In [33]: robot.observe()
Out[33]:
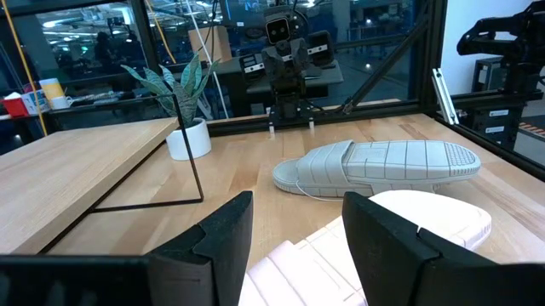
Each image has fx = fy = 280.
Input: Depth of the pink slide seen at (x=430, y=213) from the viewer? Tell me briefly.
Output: I'd say 10.3 inches.
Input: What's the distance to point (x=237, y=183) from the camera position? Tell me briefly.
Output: 20.1 inches or so.
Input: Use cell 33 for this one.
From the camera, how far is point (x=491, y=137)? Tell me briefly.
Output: Roughly 29.4 inches.
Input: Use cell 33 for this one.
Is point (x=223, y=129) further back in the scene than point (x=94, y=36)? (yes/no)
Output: No.
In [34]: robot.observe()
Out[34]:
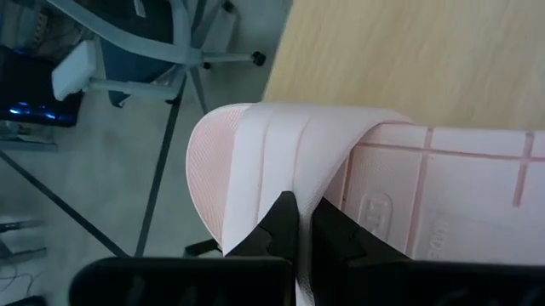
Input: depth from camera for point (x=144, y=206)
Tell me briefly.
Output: It's 71.9 inches away.
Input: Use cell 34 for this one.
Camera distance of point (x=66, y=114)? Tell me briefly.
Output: 90.0 inches, roughly.
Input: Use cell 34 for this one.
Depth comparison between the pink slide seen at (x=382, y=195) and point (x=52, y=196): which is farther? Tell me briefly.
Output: It's point (x=52, y=196).
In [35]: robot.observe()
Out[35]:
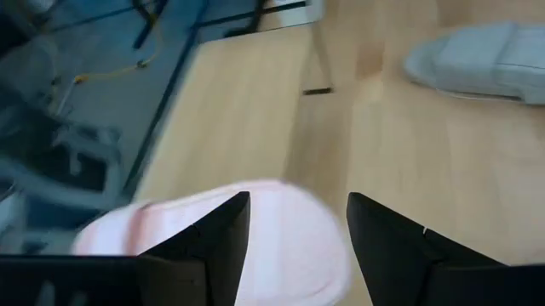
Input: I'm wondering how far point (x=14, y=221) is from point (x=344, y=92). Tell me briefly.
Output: ~49.4 inches
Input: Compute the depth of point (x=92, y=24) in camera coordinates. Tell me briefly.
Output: Around 112.1 inches.
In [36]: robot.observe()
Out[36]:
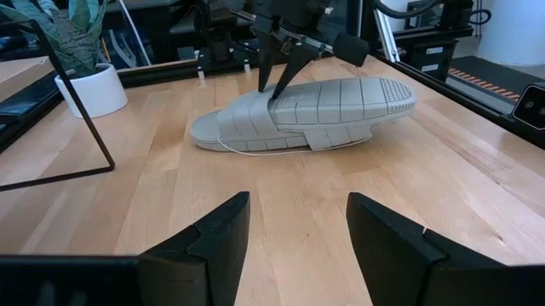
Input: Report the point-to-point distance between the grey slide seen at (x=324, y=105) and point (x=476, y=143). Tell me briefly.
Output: 7.8 inches
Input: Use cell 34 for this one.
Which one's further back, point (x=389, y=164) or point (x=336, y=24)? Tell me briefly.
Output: Point (x=336, y=24) is the farther one.
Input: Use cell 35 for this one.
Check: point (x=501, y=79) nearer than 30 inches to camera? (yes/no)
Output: Yes.
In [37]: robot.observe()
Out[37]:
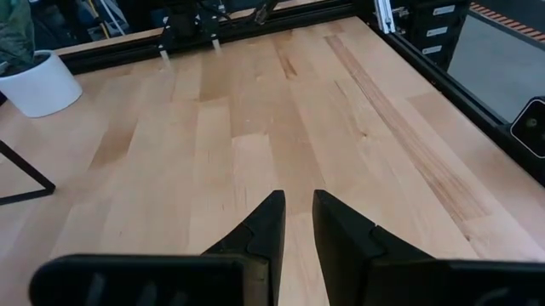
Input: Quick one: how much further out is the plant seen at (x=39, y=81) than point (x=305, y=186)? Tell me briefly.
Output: About 6.0 inches.
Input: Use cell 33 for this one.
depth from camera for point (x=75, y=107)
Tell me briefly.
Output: I'd estimate 76.5 inches.
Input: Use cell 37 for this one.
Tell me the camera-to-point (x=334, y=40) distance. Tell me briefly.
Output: Point (x=334, y=40) sits about 20.3 inches away.
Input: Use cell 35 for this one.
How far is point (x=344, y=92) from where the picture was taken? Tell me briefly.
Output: About 19.7 inches.
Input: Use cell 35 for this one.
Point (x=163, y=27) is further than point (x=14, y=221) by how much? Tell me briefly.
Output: Roughly 63.5 inches farther from the camera.
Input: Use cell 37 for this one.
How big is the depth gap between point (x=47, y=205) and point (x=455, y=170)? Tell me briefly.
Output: That's about 1.8 inches.
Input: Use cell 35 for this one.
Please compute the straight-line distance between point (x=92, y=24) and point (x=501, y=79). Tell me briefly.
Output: They're about 140.2 inches apart.
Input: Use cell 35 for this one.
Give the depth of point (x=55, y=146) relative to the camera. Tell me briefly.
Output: Looks like 43.5 inches.
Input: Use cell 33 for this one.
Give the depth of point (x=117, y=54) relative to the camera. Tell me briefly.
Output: That's 101.8 inches.
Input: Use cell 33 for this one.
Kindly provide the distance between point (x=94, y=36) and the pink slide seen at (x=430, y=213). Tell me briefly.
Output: Roughly 123.5 inches.
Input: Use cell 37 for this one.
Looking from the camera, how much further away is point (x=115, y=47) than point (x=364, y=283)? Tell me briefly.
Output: Approximately 21.1 inches.
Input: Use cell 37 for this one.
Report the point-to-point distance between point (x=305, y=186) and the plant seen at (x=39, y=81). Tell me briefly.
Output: It comes to 18.3 inches.
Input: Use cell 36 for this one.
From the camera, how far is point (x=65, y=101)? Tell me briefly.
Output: I'd estimate 23.7 inches.
